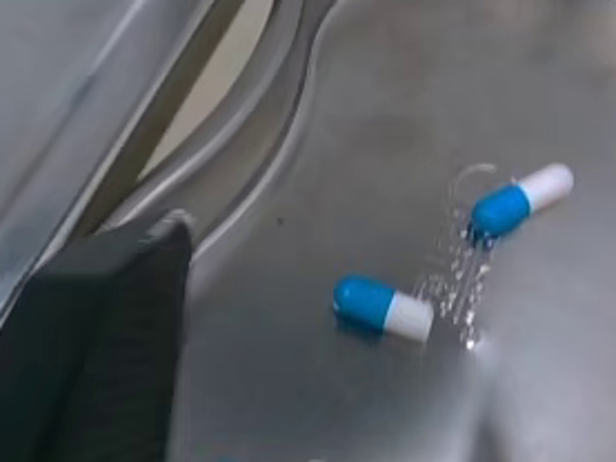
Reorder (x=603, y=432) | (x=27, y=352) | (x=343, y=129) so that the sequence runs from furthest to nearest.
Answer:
(x=343, y=129), (x=603, y=432), (x=27, y=352)

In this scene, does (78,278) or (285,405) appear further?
(285,405)

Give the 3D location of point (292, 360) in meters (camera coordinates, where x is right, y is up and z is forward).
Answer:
(-0.003, -0.023, 0.159)

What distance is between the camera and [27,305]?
0.253 feet

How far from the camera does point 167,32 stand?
0.553 feet

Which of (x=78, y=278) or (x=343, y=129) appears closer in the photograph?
(x=78, y=278)

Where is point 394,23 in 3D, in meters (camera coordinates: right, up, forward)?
(0.019, 0.046, 0.191)

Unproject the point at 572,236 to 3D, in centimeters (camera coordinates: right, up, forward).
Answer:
(5.4, -0.1, 17.5)

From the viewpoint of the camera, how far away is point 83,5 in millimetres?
198

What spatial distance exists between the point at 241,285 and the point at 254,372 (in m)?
0.017

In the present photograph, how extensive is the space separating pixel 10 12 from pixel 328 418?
0.116 m

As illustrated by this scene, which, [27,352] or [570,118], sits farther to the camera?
[570,118]

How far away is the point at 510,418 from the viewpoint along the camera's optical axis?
15.6cm

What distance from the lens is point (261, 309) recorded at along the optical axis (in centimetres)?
16.3

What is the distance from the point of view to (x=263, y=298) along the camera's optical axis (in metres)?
0.164

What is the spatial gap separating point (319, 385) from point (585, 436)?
0.049 metres

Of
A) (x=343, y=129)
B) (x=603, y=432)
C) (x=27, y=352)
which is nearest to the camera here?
(x=27, y=352)

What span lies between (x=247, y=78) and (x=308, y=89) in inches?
0.66

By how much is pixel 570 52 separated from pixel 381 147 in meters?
0.053

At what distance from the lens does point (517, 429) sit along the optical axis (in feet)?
0.509

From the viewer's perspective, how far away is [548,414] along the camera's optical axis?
0.157 metres

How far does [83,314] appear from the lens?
0.243ft

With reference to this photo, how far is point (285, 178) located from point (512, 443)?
0.066m
